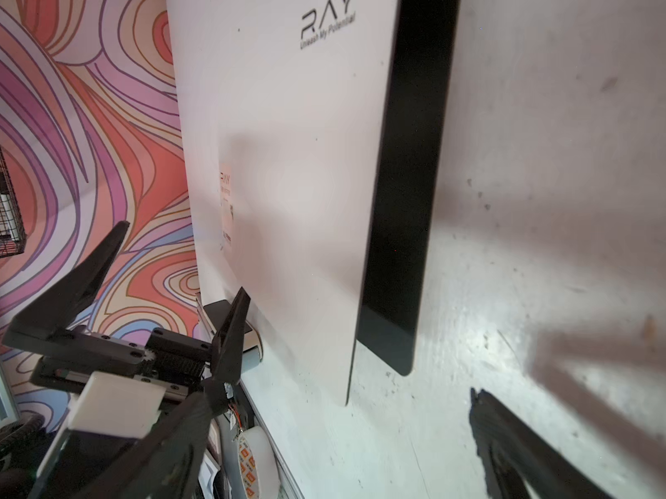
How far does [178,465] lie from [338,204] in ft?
0.34

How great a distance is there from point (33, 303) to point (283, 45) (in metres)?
0.21

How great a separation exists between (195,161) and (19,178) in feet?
1.05

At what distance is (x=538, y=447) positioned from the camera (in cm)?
6.7

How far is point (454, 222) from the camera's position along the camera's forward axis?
112 mm

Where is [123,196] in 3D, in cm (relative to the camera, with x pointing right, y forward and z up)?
(-44.7, 60.4, 10.6)

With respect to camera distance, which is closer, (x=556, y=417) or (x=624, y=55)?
(x=624, y=55)

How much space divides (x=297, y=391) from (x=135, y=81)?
647 millimetres

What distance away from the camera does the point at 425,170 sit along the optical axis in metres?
0.12

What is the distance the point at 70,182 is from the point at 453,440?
737 millimetres

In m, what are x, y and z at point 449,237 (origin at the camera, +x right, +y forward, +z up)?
(0.048, 0.115, 0.005)

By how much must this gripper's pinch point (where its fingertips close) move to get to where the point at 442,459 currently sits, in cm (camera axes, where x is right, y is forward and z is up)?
(5.4, 4.3, -4.7)

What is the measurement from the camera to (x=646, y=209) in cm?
7.0

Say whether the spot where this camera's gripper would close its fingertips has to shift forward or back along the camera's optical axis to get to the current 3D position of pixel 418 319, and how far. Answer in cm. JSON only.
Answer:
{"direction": "forward", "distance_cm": 4.1}

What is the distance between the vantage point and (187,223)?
0.69 metres

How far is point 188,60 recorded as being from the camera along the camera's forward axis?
0.45 metres

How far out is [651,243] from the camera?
7.1 cm

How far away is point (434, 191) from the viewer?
117 mm

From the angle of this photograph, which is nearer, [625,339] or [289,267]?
[625,339]

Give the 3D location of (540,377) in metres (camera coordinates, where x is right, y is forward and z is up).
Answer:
(0.072, 0.096, -0.042)

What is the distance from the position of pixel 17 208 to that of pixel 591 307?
0.69 metres

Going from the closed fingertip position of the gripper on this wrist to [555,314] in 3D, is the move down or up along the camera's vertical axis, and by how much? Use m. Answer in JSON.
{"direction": "up", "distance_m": 0.030}

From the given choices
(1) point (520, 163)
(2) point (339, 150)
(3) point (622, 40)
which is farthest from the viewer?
(2) point (339, 150)

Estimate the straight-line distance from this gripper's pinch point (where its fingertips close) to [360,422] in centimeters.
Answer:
11.8

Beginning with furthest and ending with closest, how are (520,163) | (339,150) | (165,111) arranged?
(165,111) > (339,150) > (520,163)

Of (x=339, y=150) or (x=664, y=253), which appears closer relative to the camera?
(x=664, y=253)

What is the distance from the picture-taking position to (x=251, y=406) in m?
0.42
